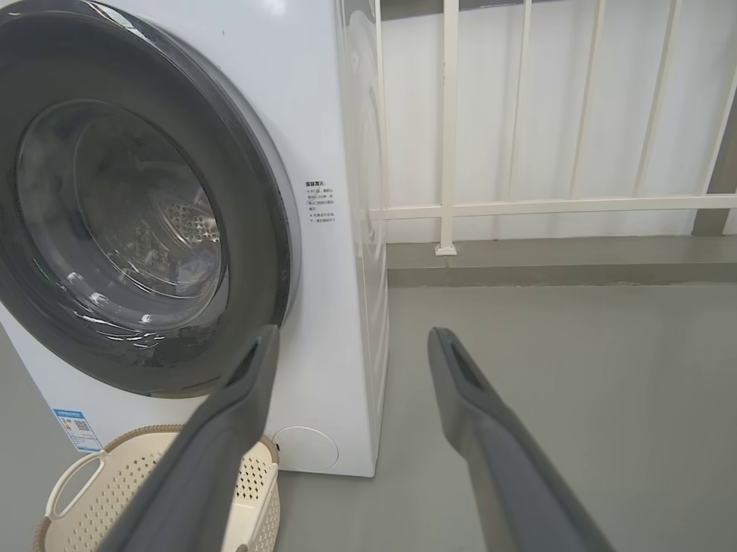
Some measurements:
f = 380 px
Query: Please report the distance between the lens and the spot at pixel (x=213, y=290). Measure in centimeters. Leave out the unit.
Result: 46.4
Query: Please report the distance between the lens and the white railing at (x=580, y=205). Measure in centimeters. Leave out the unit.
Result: 116.9
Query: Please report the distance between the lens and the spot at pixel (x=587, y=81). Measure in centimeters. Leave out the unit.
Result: 103.4
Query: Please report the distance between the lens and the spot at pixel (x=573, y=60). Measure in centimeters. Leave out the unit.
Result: 103.1
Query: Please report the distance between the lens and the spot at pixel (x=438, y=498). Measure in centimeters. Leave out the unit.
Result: 56.8
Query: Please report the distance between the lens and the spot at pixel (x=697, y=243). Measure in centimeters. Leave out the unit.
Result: 121.1
